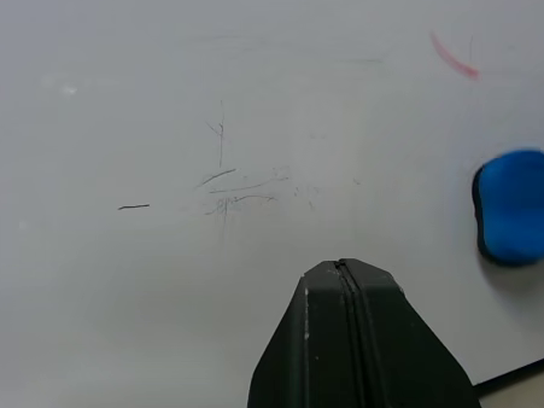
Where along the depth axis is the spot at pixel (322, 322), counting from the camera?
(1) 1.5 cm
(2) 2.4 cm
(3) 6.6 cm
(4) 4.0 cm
3
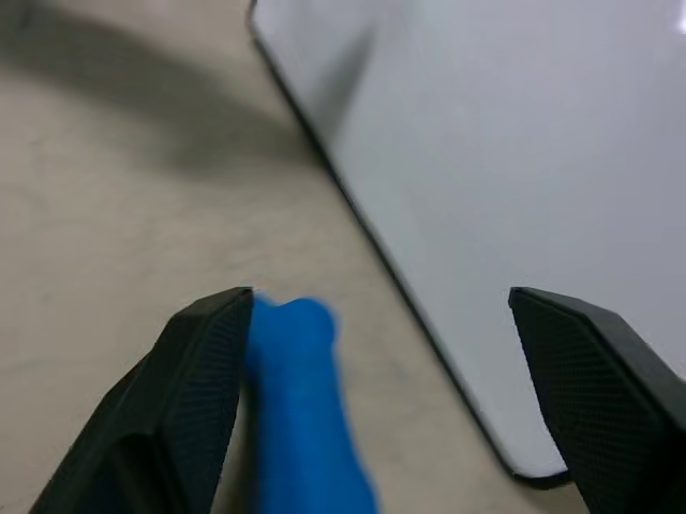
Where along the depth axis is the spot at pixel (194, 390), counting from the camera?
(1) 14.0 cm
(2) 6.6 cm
2
